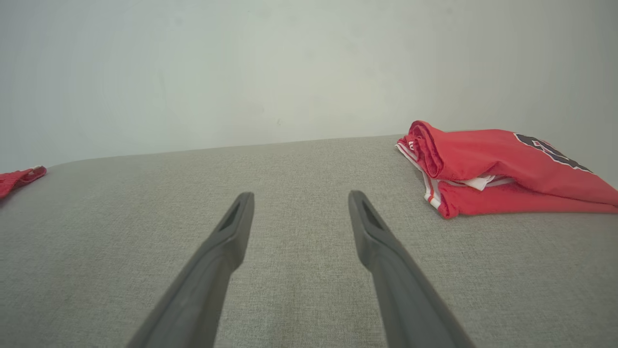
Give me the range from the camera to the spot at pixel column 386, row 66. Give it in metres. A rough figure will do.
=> 0.52 m
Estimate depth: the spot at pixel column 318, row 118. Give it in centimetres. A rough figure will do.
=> 59 cm
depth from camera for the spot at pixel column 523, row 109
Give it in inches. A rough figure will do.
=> 21 in
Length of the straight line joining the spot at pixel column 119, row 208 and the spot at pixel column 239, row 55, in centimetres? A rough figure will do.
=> 41 cm
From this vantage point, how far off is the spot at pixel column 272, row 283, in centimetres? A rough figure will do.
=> 19 cm
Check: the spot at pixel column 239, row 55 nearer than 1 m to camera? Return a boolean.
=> true
